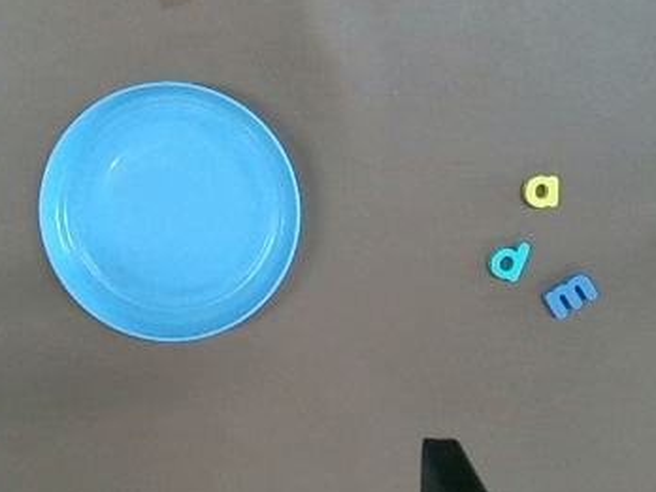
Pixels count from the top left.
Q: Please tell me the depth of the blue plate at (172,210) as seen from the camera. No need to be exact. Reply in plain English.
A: Around 56cm.
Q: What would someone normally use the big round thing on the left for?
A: Serving or eating food.
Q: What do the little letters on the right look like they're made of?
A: They look like they're made of plastic or foam.
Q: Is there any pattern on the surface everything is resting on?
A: No, it's a plain brownish-grey surface with no clear pattern.
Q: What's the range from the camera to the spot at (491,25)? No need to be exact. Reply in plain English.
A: Estimated at 56cm.
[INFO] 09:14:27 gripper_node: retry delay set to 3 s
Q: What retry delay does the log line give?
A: 3 seconds
